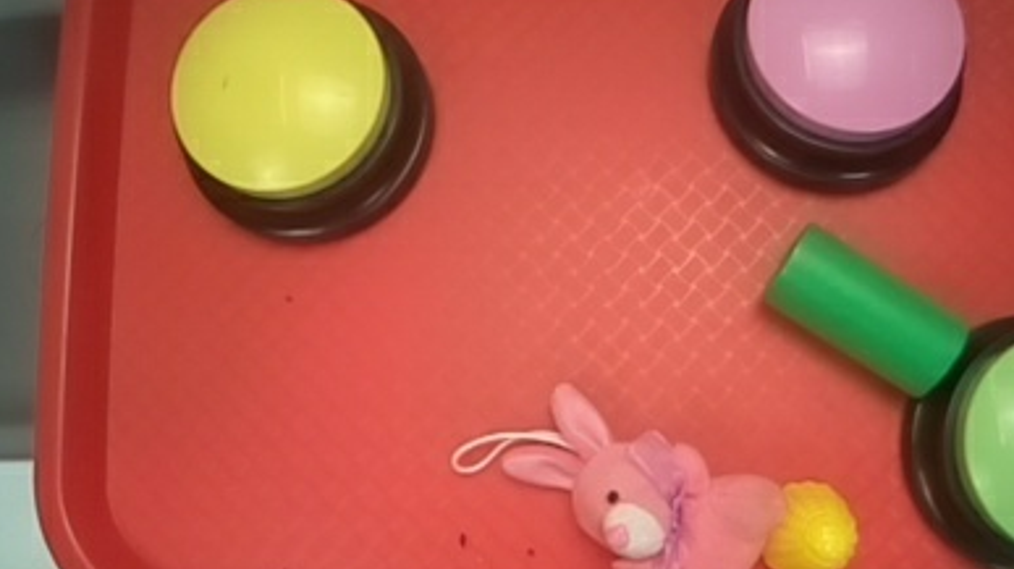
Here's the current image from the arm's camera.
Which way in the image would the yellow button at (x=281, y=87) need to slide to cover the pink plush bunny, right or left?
right
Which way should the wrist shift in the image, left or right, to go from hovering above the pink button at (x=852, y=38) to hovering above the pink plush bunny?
left
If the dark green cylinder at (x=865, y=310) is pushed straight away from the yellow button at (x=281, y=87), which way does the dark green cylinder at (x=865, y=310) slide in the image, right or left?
right
